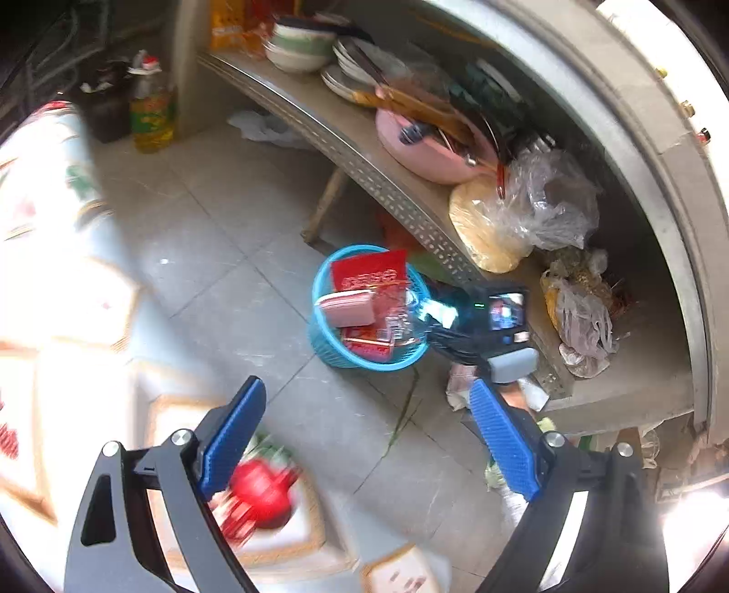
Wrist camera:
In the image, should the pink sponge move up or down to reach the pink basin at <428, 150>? Up.
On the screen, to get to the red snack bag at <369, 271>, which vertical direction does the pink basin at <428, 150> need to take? Down.
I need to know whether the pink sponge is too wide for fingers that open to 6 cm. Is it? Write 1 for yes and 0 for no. 1
